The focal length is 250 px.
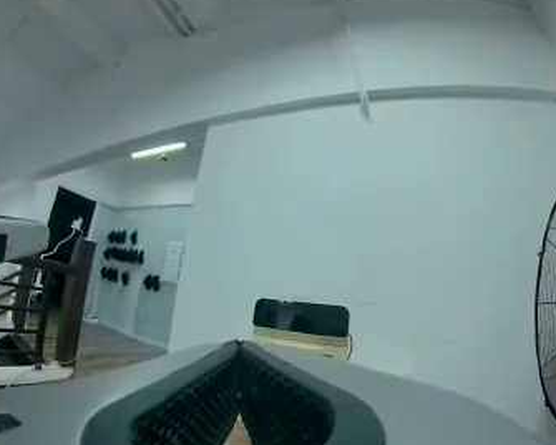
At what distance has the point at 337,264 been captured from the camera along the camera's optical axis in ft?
3.489

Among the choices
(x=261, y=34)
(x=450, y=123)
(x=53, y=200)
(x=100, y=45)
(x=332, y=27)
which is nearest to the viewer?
(x=450, y=123)

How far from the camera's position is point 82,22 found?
1.637 meters

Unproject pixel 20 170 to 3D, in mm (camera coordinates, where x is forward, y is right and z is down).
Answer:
(2547, -3808, -802)

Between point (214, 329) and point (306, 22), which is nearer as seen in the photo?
point (214, 329)

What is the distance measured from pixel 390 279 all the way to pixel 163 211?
143.55 inches

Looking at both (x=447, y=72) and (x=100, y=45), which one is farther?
(x=100, y=45)

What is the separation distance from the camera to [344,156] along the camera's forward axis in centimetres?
119.1

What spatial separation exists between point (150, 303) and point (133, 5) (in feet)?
12.509

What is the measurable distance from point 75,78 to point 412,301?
168.39 inches

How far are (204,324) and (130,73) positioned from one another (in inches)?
98.83

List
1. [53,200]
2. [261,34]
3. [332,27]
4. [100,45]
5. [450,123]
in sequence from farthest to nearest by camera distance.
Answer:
[53,200], [100,45], [261,34], [332,27], [450,123]

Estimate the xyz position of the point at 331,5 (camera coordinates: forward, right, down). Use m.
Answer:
(1.464, 0.425, -1.546)

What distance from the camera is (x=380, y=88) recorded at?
117.5 cm

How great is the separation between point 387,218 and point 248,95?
1084mm

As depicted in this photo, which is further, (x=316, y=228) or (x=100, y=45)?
(x=100, y=45)

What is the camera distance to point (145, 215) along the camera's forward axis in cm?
389.9

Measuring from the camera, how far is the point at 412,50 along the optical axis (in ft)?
3.862

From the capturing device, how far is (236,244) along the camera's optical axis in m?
1.237

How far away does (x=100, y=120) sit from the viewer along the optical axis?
2001 mm

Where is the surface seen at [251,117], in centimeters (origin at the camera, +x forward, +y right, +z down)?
(144.5, -15.2, -64.3)

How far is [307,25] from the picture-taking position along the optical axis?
1473 millimetres

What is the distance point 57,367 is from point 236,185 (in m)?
2.048
